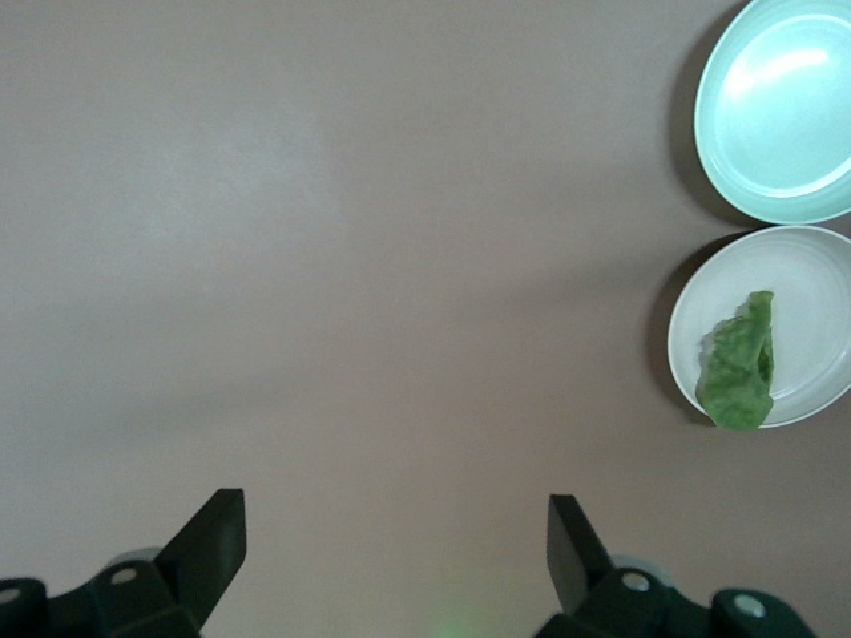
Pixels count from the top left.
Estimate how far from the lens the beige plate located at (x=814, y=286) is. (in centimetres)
About 48.2 centimetres.
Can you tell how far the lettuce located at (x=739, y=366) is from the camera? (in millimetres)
473 millimetres or so.
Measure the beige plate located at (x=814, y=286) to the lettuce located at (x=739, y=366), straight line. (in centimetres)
Around 10.7 centimetres, point to point.
